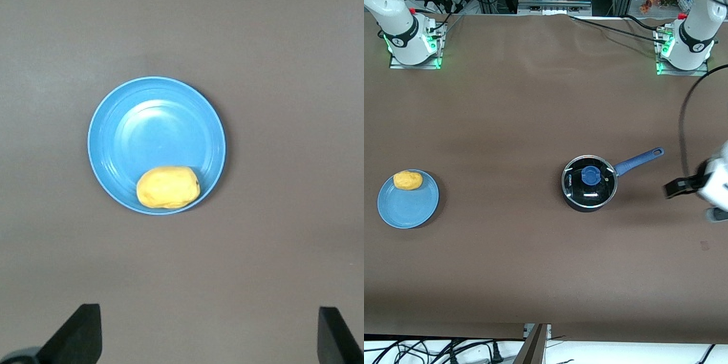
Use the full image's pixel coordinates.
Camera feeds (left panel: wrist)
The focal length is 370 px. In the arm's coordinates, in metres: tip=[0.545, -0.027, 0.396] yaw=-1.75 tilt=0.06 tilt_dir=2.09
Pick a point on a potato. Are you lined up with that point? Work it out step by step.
Potato: pixel (169, 188)
Spot straight below the gripper: (239, 177)
Error right in the image ≈ -0.096 m
Error up in the image ≈ -0.006 m
Image right, in the arm's axes = (cos(yaw), sin(yaw)) = (cos(-1.75), sin(-1.75)) = (-0.178, -0.984)
Image up, in the arm's axes = (-sin(yaw), cos(yaw)) = (0.984, -0.178)
Move = error right × image right + error up × image up = -0.096 × (-0.178, -0.984) + (-0.006) × (0.984, -0.178) = (0.011, 0.096) m
Goal = tip + move = (0.545, -0.027) + (0.011, 0.096) = (0.556, 0.069) m
Distance to move = √(0.011² + 0.096²) = 0.097 m
Lined up (within 0.02 m)? 0.097 ≥ 0.02, so no
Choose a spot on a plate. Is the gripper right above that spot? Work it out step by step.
Plate: pixel (144, 125)
Spot straight below the gripper: (239, 177)
Error right in the image ≈ -0.140 m
Error up in the image ≈ 0.081 m
Image right, in the arm's axes = (cos(yaw), sin(yaw)) = (cos(-1.75), sin(-1.75)) = (-0.178, -0.984)
Image up, in the arm's axes = (-sin(yaw), cos(yaw)) = (0.984, -0.178)
Move = error right × image right + error up × image up = -0.140 × (-0.178, -0.984) + 0.081 × (0.984, -0.178) = (0.105, 0.123) m
Goal = tip + move = (0.545, -0.027) + (0.105, 0.123) = (0.650, 0.096) m
Distance to move = √(0.105² + 0.123²) = 0.162 m
Lined up (within 0.02 m)? 0.162 ≥ 0.02, so no
